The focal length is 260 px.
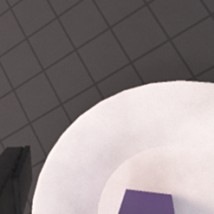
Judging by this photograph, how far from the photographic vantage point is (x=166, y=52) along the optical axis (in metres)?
0.190

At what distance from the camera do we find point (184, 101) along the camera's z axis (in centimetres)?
17.2

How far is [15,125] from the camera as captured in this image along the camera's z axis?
0.702ft

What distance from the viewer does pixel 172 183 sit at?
190 mm

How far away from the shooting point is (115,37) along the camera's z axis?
0.196 m
